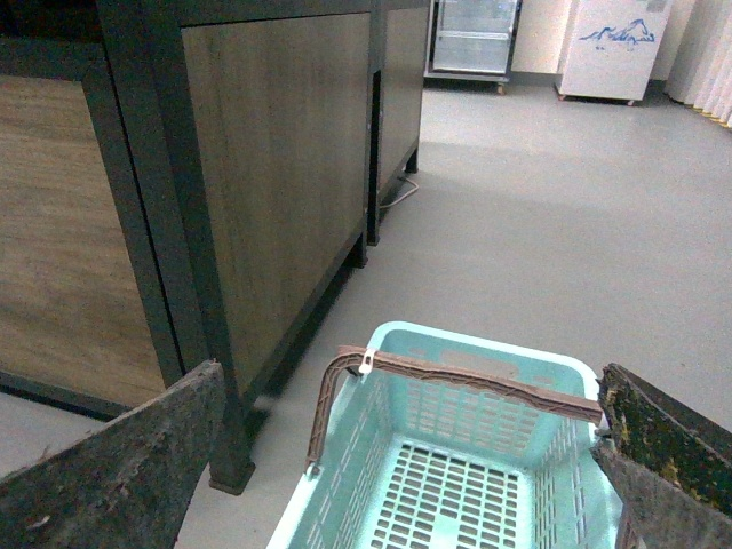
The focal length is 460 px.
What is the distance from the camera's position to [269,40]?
0.512 metres

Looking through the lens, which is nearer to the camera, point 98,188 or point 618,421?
point 618,421

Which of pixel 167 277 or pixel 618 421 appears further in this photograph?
pixel 167 277

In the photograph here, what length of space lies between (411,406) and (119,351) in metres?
0.397

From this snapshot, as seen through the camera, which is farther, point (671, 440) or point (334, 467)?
point (334, 467)

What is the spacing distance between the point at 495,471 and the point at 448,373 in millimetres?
347

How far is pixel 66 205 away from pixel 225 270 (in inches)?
6.66

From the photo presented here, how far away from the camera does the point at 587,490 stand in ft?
1.473

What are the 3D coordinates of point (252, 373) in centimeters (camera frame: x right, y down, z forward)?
(-15.6, 12.8, 62.8)

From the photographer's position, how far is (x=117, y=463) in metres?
0.066

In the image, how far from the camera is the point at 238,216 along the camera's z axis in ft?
1.687

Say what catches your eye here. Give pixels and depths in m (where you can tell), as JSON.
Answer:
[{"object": "basket", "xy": [480, 344], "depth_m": 0.602}, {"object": "cabinet", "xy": [276, 172], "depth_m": 0.588}, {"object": "white appliance", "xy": [612, 47]}, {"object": "glass-door fridge", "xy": [469, 39]}]

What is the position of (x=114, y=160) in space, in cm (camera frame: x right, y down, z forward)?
(-22.4, -10.7, 40.5)

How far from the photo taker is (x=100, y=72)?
365 millimetres

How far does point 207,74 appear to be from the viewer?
16.42 inches

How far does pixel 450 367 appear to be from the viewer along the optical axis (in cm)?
39.4

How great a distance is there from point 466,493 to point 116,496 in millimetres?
644

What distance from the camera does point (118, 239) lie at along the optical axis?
460 mm
